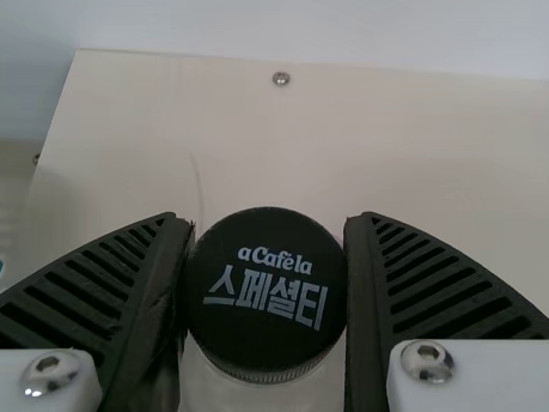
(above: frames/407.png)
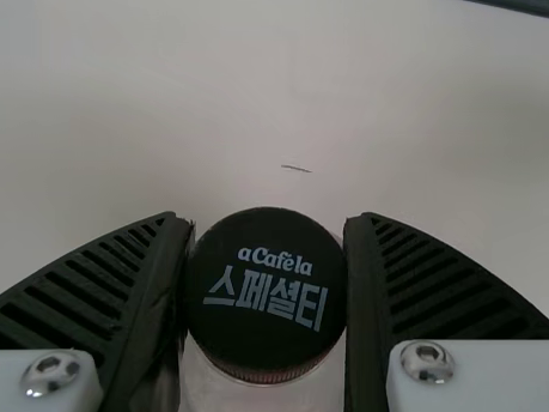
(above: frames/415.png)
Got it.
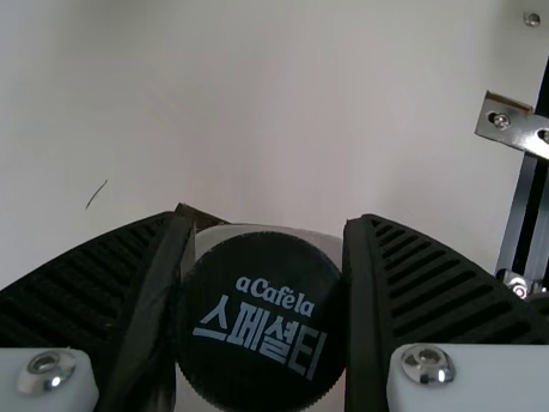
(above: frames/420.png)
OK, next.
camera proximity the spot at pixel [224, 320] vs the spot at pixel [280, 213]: The spot at pixel [224, 320]
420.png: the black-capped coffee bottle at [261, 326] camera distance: 10.1 centimeters
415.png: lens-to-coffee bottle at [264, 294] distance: 10.4 centimeters
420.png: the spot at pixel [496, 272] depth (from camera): 31.6 centimeters
